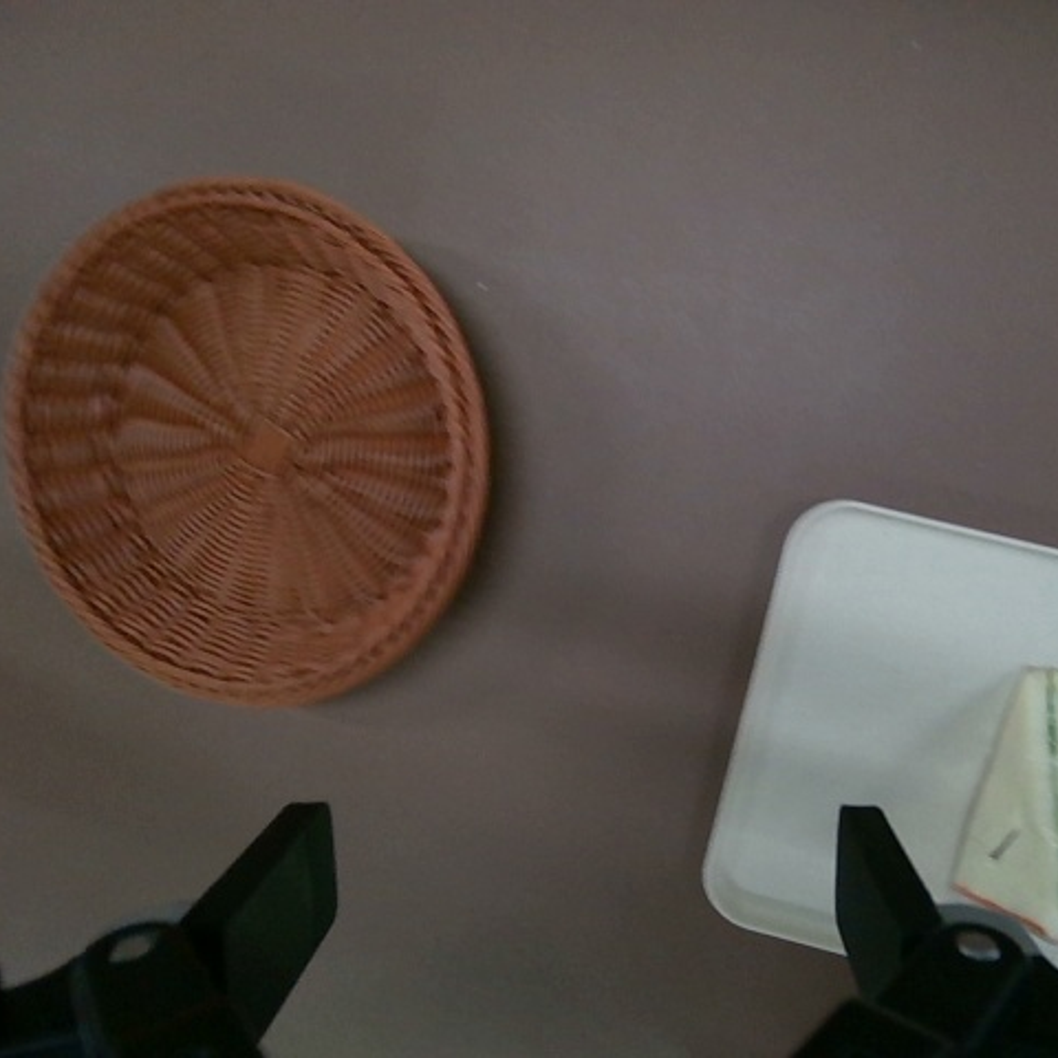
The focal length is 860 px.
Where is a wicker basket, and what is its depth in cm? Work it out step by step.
Position in the image: (245, 428)
Opposite edges: (246, 181), (246, 702)
Size in pixels = 702 - 181 = 521 px
Real size ≈ 28.7 cm
Depth = focal length · real size / size in pixels = 860 · 28.7 / 521 = 47.4 cm
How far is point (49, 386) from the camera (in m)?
0.498
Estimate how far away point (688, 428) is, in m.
0.495
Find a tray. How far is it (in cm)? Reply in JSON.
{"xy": [902, 629], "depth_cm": 48.9}
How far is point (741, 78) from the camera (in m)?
0.469
